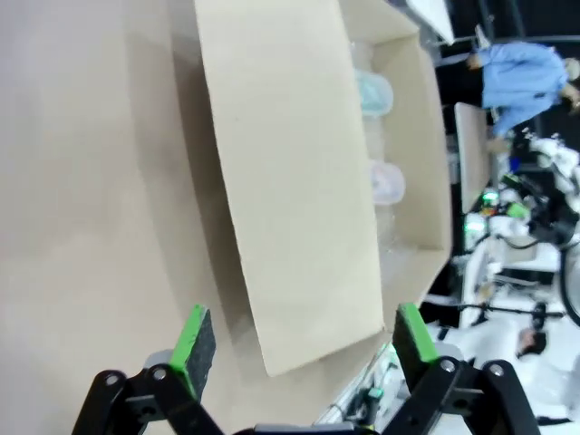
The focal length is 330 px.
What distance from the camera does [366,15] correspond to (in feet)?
1.156

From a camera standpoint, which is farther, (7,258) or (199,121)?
(199,121)

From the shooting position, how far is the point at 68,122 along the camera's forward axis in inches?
7.24

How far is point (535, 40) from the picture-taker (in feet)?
9.634

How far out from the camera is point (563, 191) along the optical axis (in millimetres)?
464

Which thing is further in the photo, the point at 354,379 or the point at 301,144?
the point at 354,379

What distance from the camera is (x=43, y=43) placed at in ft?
0.522

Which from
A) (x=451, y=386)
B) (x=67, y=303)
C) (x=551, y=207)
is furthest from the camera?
(x=551, y=207)

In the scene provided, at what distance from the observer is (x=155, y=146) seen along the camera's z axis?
0.240 metres

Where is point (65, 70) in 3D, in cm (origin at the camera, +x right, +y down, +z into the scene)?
(-15.9, -10.8, 17.6)

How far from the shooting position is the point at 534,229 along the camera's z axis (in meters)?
0.465

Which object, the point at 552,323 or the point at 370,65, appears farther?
the point at 552,323

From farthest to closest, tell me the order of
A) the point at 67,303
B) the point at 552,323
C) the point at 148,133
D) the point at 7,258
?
the point at 552,323 → the point at 148,133 → the point at 67,303 → the point at 7,258

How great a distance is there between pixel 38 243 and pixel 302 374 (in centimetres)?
33.1

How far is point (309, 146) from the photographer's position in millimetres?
256

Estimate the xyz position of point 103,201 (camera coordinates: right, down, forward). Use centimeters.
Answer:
(-13.3, -1.5, 20.9)

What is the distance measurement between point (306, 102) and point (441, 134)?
0.318 m

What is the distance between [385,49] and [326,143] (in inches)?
12.53

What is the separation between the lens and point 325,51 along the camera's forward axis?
0.250m

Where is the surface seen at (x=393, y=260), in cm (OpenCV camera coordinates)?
(15.5, 5.7, 47.3)

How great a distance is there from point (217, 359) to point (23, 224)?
0.207 meters

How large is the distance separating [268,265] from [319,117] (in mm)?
126

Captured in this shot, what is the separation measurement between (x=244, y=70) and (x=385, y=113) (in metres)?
0.336
